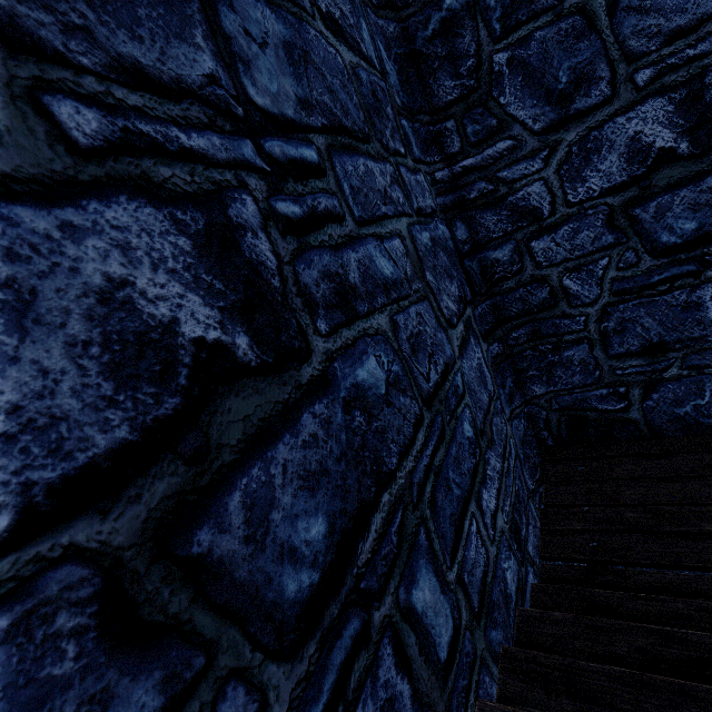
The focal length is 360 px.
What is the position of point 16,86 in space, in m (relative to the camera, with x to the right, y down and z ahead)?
(-0.66, -0.52, 0.69)

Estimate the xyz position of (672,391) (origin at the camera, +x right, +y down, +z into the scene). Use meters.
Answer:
(2.93, 0.32, 3.30)

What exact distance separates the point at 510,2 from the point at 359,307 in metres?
3.11

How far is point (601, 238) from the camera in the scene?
10.2ft

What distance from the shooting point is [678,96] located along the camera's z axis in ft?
8.58

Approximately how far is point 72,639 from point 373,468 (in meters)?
0.97

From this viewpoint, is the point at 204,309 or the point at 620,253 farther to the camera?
the point at 620,253

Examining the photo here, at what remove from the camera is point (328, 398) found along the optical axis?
49.6 inches

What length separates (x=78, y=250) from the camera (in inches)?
28.1

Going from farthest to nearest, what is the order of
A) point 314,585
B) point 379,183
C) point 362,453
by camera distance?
point 379,183
point 362,453
point 314,585

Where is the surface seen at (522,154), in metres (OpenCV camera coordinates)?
(1.47, -1.78, 3.15)

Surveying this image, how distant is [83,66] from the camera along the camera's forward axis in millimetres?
809

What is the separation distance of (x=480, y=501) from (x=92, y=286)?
232 centimetres

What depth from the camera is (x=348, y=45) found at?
2.23 meters

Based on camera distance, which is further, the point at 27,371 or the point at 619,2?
the point at 619,2

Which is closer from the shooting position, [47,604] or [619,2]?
[47,604]

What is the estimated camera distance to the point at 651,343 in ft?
10.6

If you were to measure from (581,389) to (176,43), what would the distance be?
4.05 m

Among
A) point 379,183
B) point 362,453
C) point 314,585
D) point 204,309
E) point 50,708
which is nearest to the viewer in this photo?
point 50,708

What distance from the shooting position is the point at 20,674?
523 mm

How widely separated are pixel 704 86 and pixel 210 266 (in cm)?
369

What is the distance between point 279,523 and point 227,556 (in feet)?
0.55

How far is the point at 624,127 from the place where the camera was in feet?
9.18
